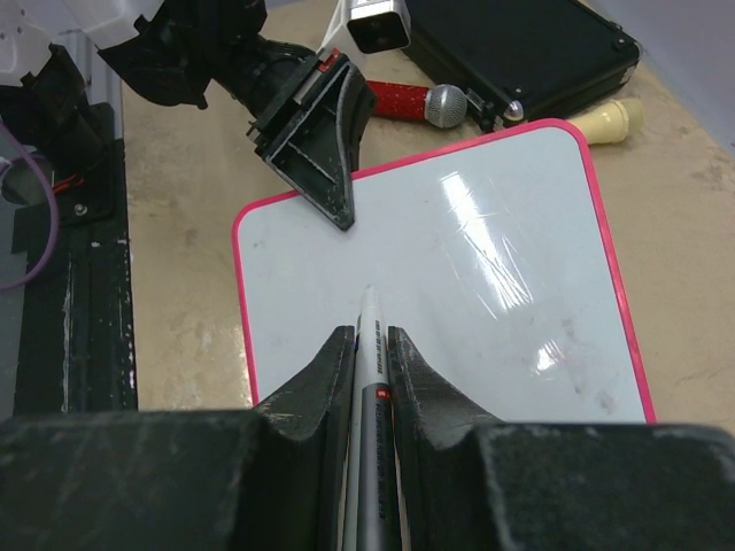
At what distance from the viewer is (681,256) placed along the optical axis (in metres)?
0.469

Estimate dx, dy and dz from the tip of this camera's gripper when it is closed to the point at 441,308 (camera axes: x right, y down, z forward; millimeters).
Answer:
(47, 0, 168)

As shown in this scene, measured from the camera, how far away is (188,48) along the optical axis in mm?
352

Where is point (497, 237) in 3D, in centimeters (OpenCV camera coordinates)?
(8.4, -3.2, 31.3)

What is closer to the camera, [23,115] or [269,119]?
[269,119]

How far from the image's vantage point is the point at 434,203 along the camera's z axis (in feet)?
1.072

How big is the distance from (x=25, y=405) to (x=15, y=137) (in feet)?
0.951

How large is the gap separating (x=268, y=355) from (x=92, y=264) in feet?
0.946

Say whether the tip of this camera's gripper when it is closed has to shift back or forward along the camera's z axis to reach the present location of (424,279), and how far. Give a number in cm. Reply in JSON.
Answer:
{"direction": "forward", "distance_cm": 17.4}

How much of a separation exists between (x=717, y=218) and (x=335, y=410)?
0.565 meters

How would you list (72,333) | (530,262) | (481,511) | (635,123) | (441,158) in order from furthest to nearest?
(635,123) → (72,333) → (441,158) → (530,262) → (481,511)

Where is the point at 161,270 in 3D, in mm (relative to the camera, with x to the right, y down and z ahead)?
(-236, -13, 492)

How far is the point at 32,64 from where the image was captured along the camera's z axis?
1.494 ft

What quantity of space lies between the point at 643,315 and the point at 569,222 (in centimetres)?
20.7

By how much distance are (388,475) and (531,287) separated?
234 mm

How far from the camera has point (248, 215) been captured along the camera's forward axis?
36.8 centimetres

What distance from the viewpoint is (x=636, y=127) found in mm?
520

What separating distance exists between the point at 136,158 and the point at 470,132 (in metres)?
0.425

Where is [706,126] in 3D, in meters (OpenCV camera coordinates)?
(0.410, -0.194, 0.555)

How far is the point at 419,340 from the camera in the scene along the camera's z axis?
1.042ft

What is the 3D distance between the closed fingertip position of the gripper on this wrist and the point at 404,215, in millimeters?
195

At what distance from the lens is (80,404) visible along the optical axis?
1.381ft

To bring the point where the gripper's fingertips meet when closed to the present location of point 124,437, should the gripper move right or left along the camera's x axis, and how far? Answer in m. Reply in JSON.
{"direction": "left", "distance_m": 0.017}

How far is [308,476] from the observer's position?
5.0cm

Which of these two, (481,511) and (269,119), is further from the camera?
(269,119)

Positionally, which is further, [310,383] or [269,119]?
[269,119]

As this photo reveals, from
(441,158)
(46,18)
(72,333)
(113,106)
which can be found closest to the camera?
(441,158)
